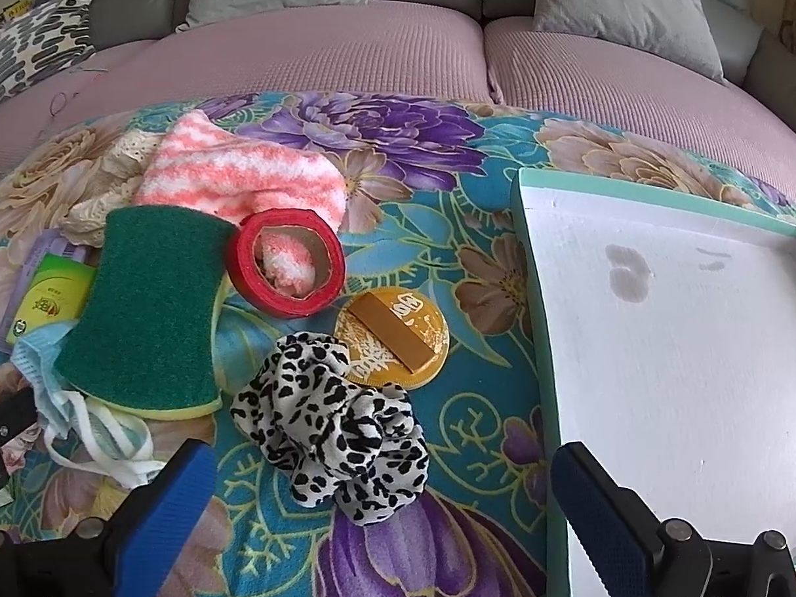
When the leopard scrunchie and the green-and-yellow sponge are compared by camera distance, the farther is the green-and-yellow sponge.
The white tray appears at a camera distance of 17.0 cm.
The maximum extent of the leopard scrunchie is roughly 7.5 cm.
